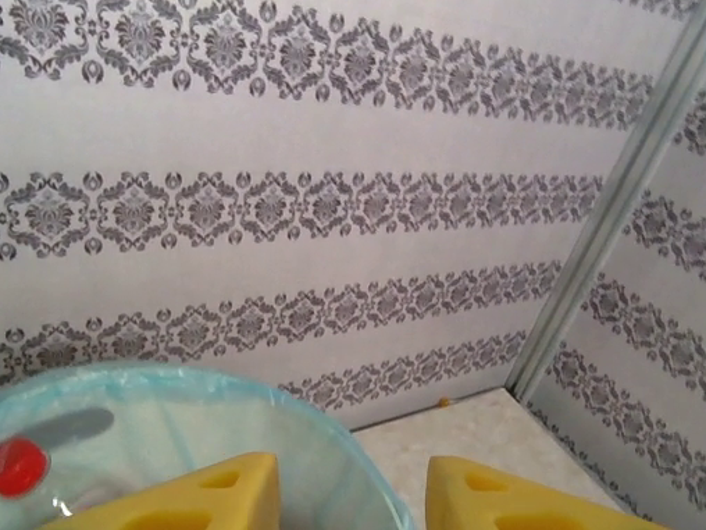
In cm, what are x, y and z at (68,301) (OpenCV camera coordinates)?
(-23.3, 3.0, 44.3)

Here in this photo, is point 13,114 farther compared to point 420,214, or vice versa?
point 420,214

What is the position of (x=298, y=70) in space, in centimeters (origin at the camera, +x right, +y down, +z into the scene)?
(-4.4, -15.6, 44.1)

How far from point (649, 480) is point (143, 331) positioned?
28.29 inches

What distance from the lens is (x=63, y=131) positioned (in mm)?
375

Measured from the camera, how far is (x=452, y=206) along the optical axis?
626mm

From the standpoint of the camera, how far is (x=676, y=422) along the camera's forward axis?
73.4 cm

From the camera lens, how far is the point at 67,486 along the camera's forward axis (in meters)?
0.35

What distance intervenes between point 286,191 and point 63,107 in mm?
193

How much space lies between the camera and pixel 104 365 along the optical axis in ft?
1.11

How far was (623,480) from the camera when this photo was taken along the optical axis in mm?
805

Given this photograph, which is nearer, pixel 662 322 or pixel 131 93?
pixel 131 93

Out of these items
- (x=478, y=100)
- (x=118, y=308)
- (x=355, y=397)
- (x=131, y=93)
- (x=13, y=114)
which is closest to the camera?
(x=13, y=114)

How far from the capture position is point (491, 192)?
64.8 cm

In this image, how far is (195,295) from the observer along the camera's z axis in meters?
0.51

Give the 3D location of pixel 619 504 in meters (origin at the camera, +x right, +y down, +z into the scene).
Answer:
(0.377, 0.338, 0.759)

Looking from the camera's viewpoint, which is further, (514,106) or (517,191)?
(517,191)

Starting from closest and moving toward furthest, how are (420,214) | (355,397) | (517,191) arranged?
(420,214) → (517,191) → (355,397)

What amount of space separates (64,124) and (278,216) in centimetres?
19.4

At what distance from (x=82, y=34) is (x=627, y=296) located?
73.5 cm

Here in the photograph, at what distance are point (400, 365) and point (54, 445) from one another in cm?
48.6

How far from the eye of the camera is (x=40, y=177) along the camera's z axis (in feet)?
1.26

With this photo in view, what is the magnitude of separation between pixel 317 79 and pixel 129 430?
304 mm
